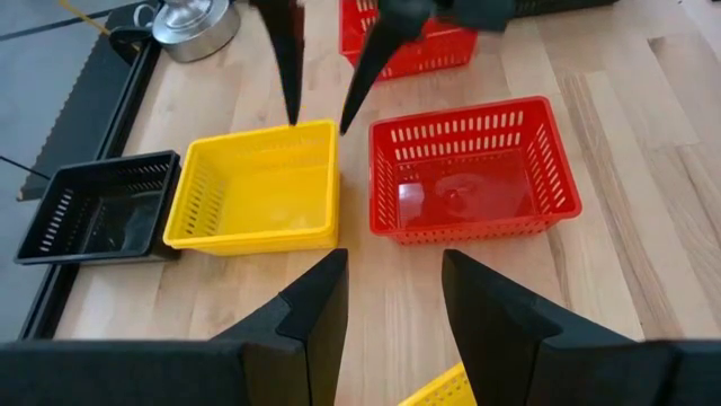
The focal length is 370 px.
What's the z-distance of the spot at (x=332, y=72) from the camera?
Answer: 45.2 centimetres
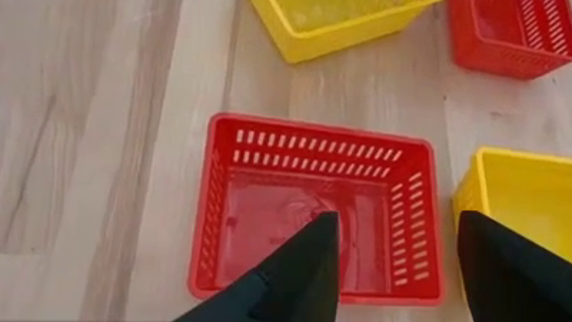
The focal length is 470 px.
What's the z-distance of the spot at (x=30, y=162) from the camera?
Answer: 32.3 centimetres
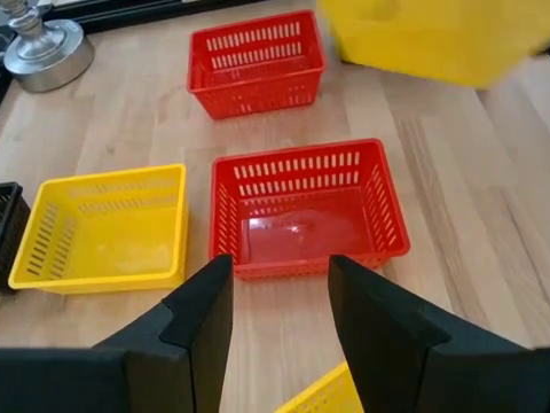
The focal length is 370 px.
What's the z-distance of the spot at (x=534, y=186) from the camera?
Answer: 35.5 centimetres
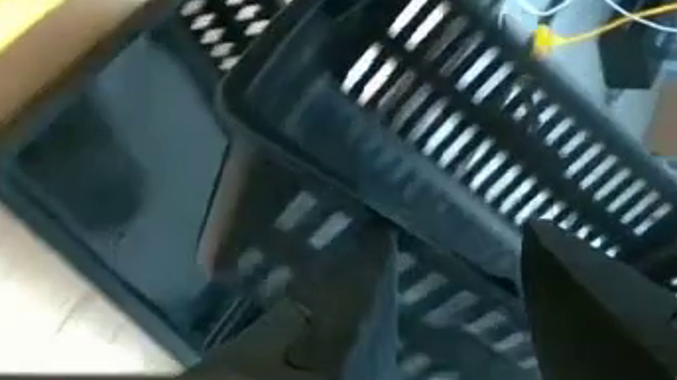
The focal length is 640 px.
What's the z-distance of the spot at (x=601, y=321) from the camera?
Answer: 7.4 centimetres
